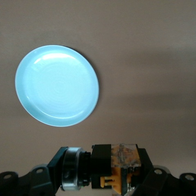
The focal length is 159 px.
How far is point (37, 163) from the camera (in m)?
0.430
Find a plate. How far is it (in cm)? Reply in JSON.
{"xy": [57, 85], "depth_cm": 36.0}
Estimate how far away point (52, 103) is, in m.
0.373
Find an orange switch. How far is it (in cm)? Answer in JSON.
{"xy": [121, 157], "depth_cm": 12.9}
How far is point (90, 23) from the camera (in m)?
0.329
